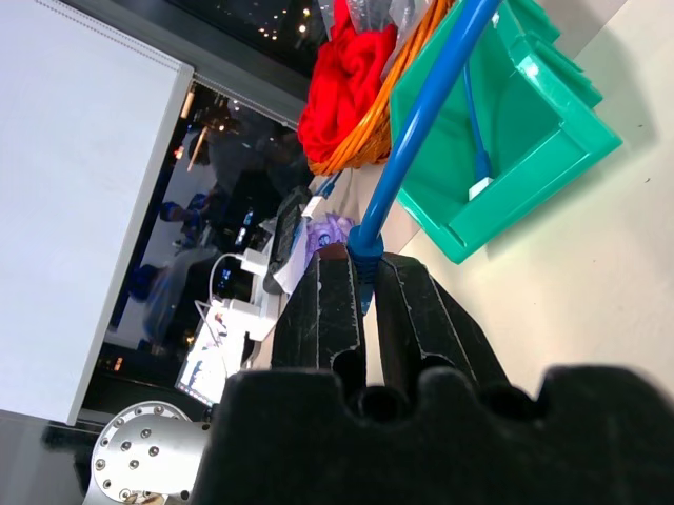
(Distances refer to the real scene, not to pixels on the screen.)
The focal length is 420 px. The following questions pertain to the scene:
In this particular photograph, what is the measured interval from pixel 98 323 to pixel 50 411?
350 mm

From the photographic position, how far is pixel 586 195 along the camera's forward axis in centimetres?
22.6

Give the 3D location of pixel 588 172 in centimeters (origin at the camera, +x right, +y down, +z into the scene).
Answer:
(14.5, -4.4, 22.9)

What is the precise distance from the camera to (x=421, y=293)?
0.080 metres

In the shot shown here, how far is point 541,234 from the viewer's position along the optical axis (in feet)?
0.805

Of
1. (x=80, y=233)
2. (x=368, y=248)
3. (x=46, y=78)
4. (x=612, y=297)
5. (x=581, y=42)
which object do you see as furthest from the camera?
(x=80, y=233)

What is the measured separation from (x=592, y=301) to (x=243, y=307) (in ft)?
1.854

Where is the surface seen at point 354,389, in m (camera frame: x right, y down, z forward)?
(0.004, 0.022, 0.066)

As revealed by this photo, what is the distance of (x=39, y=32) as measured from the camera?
2.661 feet

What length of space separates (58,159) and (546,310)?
1.010 m

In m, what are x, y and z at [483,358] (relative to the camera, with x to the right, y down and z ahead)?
(0.026, 0.018, 0.069)

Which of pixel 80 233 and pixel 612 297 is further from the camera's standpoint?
pixel 80 233

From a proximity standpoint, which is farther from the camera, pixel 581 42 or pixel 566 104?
pixel 581 42

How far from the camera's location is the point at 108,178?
0.936 m

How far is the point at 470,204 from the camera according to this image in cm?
25.2

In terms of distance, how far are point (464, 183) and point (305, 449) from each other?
0.296 m

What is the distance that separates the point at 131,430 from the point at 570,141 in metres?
0.318

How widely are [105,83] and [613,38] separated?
0.915m

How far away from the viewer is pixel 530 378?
8.71 inches

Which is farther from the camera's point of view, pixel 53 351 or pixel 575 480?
pixel 53 351

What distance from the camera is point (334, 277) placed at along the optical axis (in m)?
0.081

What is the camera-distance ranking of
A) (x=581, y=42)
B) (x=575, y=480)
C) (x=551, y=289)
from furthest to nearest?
(x=581, y=42)
(x=551, y=289)
(x=575, y=480)

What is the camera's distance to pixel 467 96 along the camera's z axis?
320 mm
